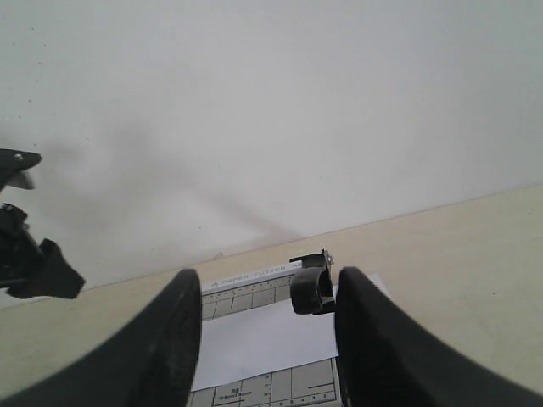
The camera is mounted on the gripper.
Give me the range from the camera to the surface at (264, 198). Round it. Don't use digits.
sixty-eight centimetres

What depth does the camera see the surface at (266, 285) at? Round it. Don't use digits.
fifty-five centimetres

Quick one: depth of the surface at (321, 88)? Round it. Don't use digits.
fifty-nine centimetres

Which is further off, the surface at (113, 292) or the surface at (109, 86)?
the surface at (113, 292)

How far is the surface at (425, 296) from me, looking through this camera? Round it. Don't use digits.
fifty centimetres

